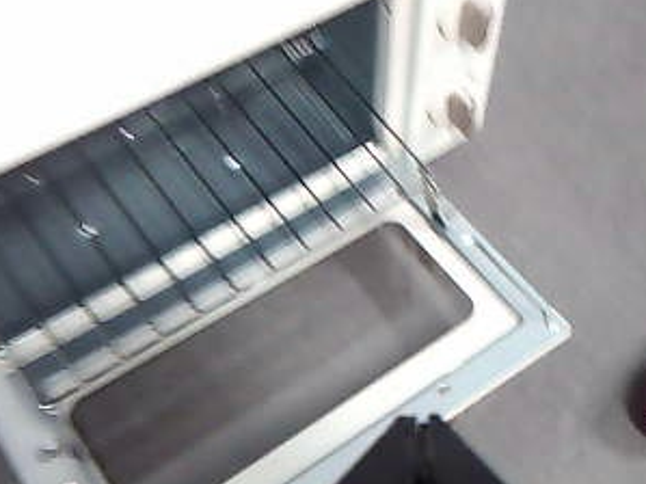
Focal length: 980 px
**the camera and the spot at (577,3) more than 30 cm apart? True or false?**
True.

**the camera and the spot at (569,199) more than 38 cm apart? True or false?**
True.

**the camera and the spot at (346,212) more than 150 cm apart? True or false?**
False.

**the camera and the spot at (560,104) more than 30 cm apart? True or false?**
True.

